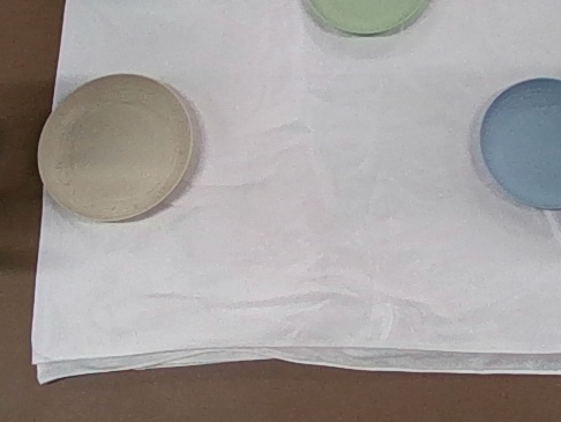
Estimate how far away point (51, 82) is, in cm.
117.0
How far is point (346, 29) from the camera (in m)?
1.177
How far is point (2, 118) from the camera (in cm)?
115.4
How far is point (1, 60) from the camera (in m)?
1.190
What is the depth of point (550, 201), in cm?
106.6
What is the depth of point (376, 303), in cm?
102.8
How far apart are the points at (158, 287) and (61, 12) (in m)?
0.485
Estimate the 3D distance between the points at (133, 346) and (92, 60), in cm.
44.9
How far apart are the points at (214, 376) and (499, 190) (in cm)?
47.6
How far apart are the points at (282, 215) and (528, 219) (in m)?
0.355
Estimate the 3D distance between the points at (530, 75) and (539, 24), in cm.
9.3
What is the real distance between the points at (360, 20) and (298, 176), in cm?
27.3
